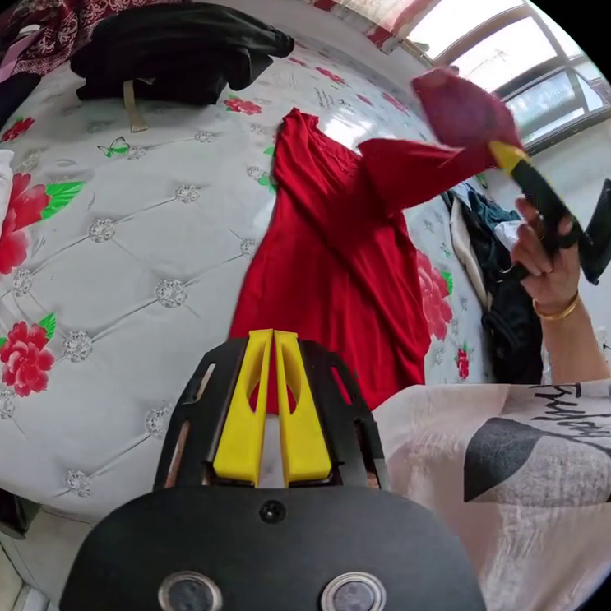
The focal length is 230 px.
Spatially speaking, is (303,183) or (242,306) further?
(303,183)

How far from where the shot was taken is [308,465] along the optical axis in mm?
58

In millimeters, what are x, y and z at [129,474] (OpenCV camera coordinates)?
(-185, 178, 155)

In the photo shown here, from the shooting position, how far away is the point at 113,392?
0.590 feet

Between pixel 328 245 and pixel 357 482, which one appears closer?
pixel 357 482

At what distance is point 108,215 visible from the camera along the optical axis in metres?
0.224

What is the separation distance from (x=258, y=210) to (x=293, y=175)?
4.44 inches

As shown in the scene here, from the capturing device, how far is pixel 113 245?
221 mm

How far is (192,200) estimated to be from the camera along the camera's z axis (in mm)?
293

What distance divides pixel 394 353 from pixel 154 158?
1.699 ft

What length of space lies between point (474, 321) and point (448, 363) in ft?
0.876

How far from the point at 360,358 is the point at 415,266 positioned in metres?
0.266

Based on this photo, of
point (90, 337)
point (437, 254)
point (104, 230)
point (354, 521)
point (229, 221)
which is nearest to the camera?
point (354, 521)

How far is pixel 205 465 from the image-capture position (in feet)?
0.174

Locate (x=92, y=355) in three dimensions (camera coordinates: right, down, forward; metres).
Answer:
(-0.232, 0.049, 0.179)

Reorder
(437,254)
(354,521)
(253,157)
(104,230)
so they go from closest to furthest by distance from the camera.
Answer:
1. (354,521)
2. (104,230)
3. (253,157)
4. (437,254)

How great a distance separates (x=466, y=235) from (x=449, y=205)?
0.519ft

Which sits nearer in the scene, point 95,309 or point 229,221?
point 95,309

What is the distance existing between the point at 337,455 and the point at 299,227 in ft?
1.157

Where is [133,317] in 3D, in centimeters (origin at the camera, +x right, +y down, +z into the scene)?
(-19.4, 0.8, 21.6)

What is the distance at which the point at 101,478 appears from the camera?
0.135 meters

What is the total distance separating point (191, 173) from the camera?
30.3 cm

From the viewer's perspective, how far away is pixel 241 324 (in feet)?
0.907
